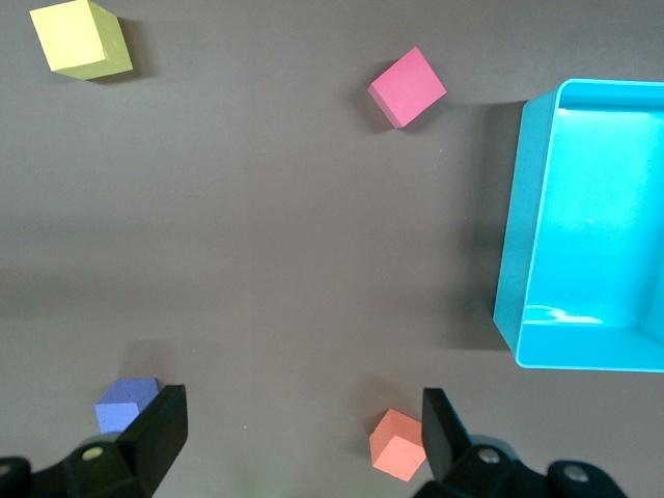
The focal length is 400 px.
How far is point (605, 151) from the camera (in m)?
0.505
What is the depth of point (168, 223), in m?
0.536
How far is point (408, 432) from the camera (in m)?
0.569
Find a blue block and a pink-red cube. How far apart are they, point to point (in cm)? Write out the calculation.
Blue block: pixel (128, 396), depth ≈ 55.4 cm
Pink-red cube: pixel (409, 87), depth ≈ 43.4 cm
Difference across the image ≈ 52.9 cm
Depth difference = 55.4 − 43.4 = 12.0 cm
Distance = √(difference across the image² + depth difference²) = √(52.9² + 12.0²) = 54.2 cm
